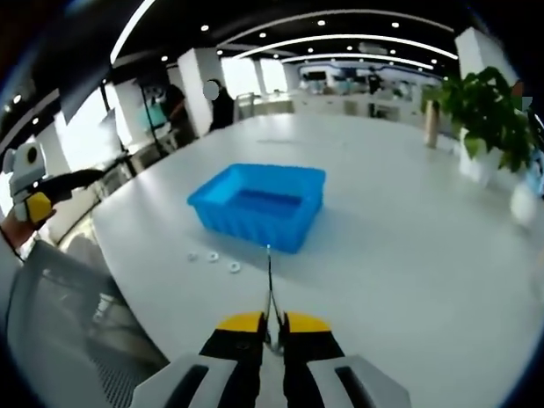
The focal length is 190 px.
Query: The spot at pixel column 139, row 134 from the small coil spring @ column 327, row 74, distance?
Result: Can't see any small coil spring
